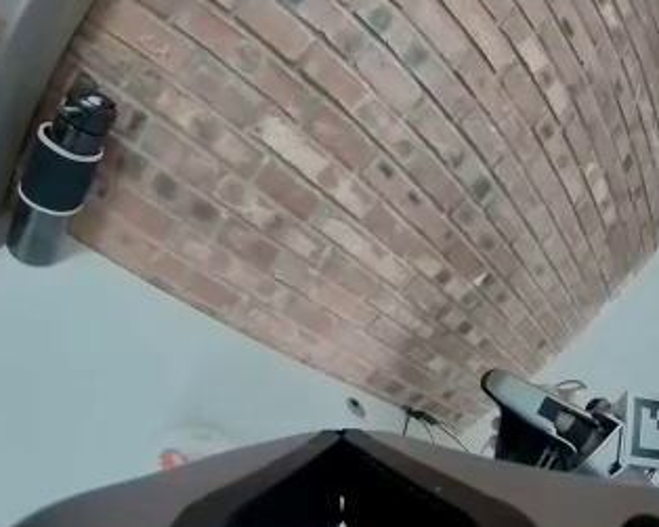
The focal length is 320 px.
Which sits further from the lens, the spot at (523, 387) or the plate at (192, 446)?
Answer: plate at (192, 446)
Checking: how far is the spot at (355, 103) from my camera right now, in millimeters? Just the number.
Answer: 467
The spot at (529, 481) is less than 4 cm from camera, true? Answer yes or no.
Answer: no
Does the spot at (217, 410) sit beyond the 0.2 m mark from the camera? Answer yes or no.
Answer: yes
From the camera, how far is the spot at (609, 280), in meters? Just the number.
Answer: 0.772
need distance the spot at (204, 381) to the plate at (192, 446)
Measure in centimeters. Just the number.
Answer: 12.7
